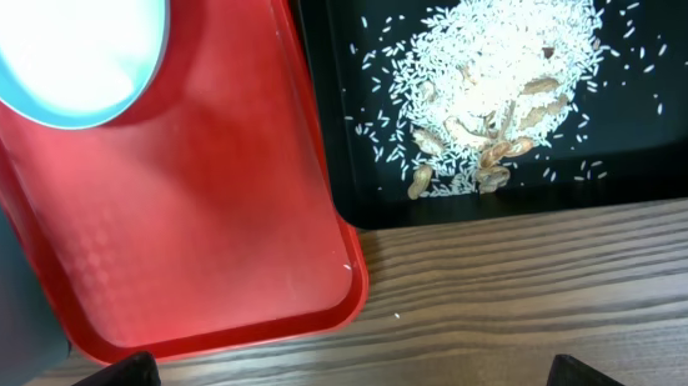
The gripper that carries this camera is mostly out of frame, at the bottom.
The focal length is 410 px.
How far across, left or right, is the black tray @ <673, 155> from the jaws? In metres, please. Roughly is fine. Should be 0.21m to the right.
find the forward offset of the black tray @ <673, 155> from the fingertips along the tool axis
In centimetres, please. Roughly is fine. Looks like 19cm.
